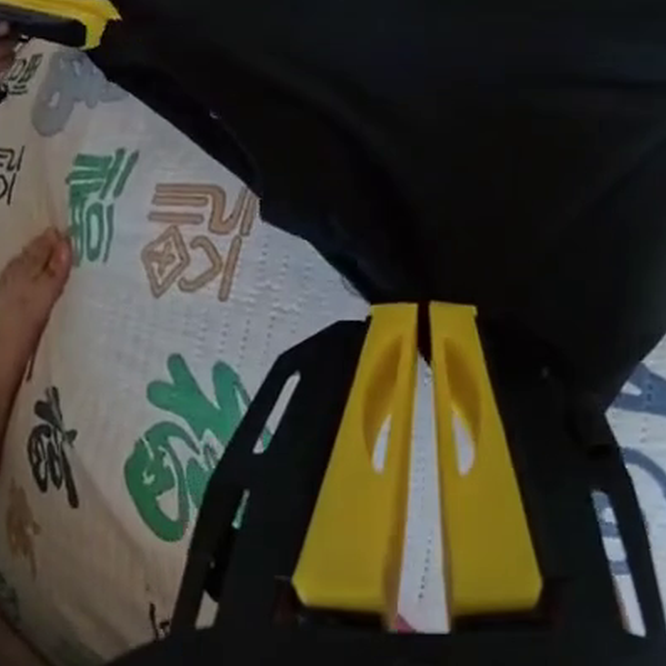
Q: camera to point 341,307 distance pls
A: Its depth is about 221mm.
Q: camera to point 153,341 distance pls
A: Its depth is about 268mm.
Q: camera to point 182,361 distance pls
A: Its depth is about 256mm.
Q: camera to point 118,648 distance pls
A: Its depth is about 265mm.
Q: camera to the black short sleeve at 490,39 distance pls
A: Its depth is about 209mm.
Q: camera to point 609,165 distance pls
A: Its depth is about 178mm.
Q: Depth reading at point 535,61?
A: It's about 198mm away.
